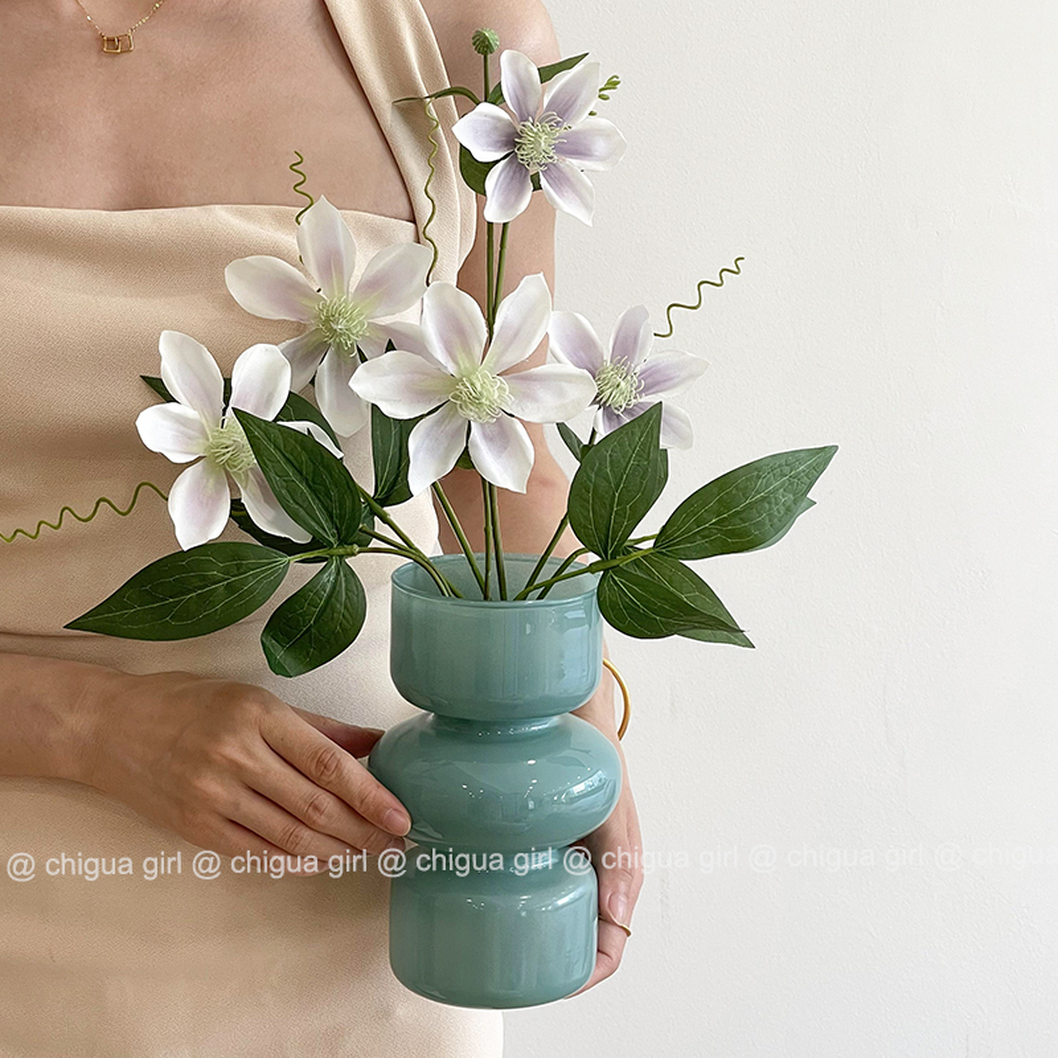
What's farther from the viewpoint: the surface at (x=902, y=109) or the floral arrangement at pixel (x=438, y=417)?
surface at (x=902, y=109)

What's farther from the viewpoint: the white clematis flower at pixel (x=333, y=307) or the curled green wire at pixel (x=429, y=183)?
curled green wire

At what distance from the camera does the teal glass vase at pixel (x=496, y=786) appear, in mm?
871

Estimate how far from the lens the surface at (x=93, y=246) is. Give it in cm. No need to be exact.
99

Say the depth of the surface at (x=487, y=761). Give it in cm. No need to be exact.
88

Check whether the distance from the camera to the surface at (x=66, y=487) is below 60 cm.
No

